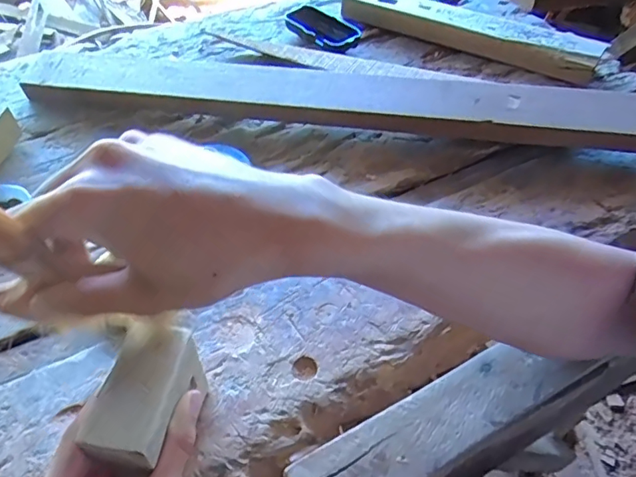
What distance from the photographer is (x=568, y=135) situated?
1.639ft

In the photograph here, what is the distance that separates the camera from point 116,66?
0.58m

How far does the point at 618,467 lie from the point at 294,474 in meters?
0.97

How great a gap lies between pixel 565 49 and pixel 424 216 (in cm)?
46.4

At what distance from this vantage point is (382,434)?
0.34 meters

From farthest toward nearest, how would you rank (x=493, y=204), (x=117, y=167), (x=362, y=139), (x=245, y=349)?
(x=362, y=139)
(x=493, y=204)
(x=245, y=349)
(x=117, y=167)

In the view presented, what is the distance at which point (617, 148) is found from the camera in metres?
0.51

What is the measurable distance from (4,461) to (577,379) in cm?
41.5

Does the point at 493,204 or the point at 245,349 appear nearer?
the point at 245,349

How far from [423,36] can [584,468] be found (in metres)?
0.88

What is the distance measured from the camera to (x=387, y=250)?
242 mm

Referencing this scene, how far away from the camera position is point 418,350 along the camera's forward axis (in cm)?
39.8

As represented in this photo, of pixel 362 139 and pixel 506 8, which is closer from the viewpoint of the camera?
pixel 362 139

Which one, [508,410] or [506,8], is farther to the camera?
[506,8]

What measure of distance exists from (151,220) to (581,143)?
45.4cm

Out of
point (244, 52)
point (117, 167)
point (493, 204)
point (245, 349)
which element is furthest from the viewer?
point (244, 52)

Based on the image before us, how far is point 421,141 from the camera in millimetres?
549

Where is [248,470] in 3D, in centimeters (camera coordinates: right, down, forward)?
(-4.8, 15.7, 33.6)

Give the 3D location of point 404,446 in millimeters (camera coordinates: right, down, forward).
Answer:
(57, 139, 336)

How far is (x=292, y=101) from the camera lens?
21.05 inches

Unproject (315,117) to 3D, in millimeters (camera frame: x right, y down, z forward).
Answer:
(-3, -131, 541)

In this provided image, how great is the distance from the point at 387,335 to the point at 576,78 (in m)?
0.43

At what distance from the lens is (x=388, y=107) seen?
0.52m
